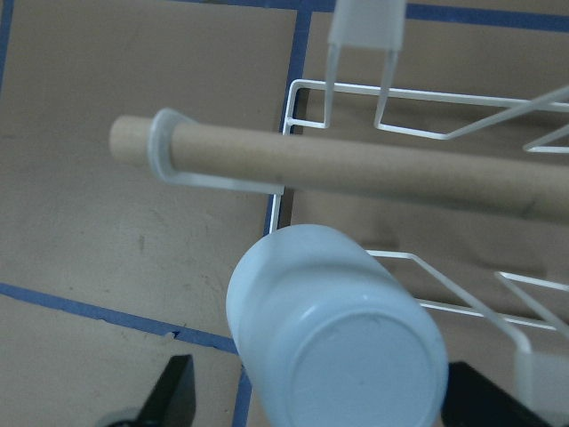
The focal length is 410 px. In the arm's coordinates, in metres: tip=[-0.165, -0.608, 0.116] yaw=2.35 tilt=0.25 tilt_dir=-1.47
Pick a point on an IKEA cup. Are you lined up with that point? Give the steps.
IKEA cup: at (332, 347)
Where the gripper would land: (317, 365)
Offset right in the image: about 0.010 m
Offset up in the image: about 0.019 m
Image right, in the arm's axes = (cos(yaw), sin(yaw)) = (cos(2.35), sin(2.35)) = (-0.703, 0.711)
Image up, in the arm's axes = (-sin(yaw), cos(yaw)) = (-0.711, -0.703)
Move = offset right * image right + offset up * image up = 0.010 * (-0.703, 0.711) + 0.019 * (-0.711, -0.703) = (-0.021, -0.006) m
New position = tip + move = (-0.165, -0.608) + (-0.021, -0.006) = (-0.186, -0.614) m
Distance to move = sqrt((-0.021)^2 + (-0.006)^2) = 0.022 m
Lined up (within 0.02 m)? 0.022 >= 0.02, so no
